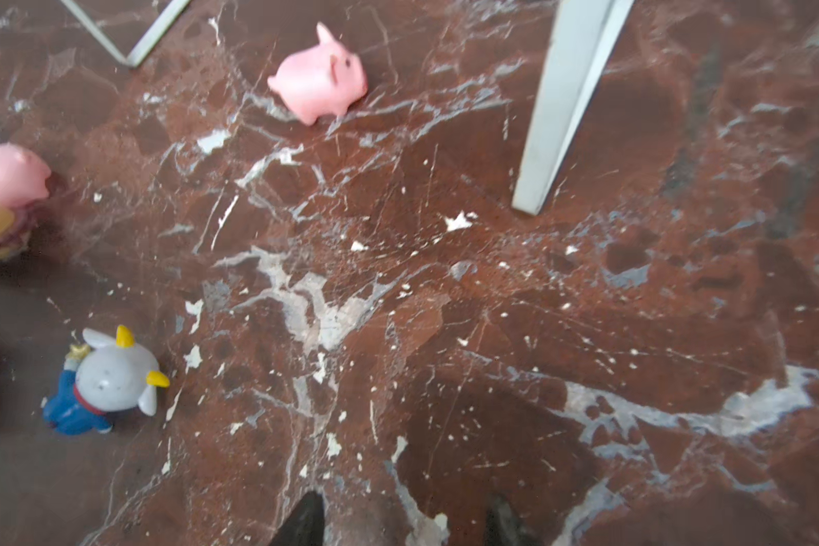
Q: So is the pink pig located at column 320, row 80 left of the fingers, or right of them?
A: Left!
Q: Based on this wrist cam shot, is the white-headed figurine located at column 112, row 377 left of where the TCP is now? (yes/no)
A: Yes
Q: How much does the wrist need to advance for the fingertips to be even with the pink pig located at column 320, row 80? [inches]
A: The pink pig located at column 320, row 80 is 5.9 inches ahead.
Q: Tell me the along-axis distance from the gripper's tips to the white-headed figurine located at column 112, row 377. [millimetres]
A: Close to 61 millimetres.
